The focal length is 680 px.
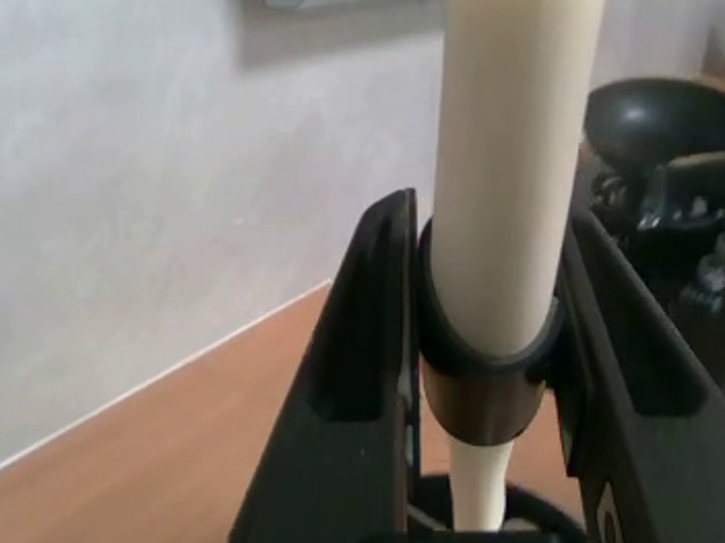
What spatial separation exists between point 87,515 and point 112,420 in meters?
0.111

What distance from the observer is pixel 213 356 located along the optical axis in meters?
0.728

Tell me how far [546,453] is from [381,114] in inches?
17.47

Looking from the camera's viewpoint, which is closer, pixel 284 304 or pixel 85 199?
pixel 85 199

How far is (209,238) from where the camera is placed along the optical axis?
0.702 meters

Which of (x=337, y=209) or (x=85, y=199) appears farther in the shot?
(x=337, y=209)

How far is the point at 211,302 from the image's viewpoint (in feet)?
2.424

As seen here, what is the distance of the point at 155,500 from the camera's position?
1.793 feet

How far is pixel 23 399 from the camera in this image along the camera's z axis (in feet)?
1.988

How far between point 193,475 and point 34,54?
34.6 centimetres

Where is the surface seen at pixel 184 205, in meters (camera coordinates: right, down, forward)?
(-0.168, -0.065, 0.664)

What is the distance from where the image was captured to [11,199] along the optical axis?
537mm

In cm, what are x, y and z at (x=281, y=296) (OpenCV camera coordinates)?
(-9.3, 2.7, 81.1)

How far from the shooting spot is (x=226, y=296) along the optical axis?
0.752 metres

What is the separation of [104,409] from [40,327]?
0.337 ft

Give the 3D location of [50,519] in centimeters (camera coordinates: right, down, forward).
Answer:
(-23.2, 18.5, 53.5)

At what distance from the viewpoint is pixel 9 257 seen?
55.3 centimetres

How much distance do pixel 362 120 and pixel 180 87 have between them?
0.806 feet

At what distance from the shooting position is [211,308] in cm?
74.1

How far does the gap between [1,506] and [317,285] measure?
0.400 meters

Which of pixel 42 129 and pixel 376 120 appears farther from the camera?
pixel 376 120
